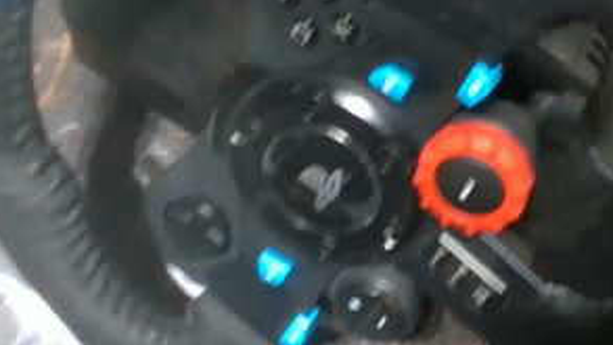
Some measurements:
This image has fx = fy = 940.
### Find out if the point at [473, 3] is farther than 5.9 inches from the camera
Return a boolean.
True

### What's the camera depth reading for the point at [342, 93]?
11.8 inches

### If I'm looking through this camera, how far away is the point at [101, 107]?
18.8 inches

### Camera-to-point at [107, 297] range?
14.6 inches

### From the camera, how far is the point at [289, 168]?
12.5 inches

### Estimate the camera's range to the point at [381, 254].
12.7 inches

